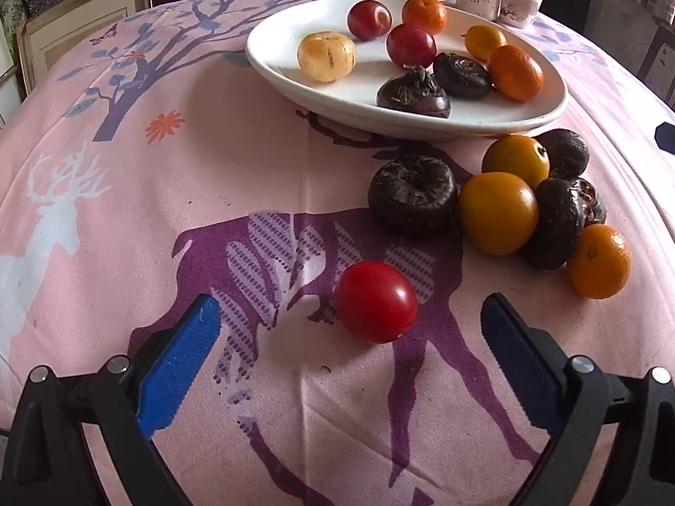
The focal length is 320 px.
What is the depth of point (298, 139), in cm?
19.0
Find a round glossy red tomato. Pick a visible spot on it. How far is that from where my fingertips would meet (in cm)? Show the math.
Where the fingertips would meet: pixel (349, 292), depth ≈ 13.1 cm
Round glossy red tomato: pixel (376, 301), depth ≈ 10.5 cm
Ahead = object depth − fingertip depth = 10.5 − 13.1 = -2.6 cm
Right of the fingertips ≈ 0.9 cm
Down from the fingertips ≈ -0.4 cm
Distance = √(ahead² + right² + down²) = √((-2.6)² + 0.9² + (-0.4)²) = 2.8 cm
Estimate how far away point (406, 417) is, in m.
0.098
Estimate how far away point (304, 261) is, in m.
0.140
